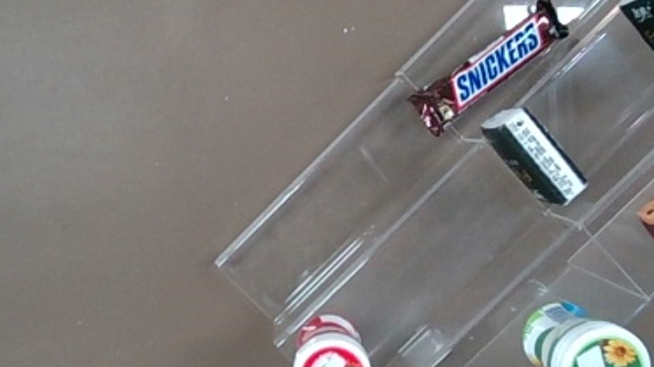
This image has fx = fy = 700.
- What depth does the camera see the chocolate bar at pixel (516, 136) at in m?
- approximately 0.458 m
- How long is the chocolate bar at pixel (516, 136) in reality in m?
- approximately 0.076 m
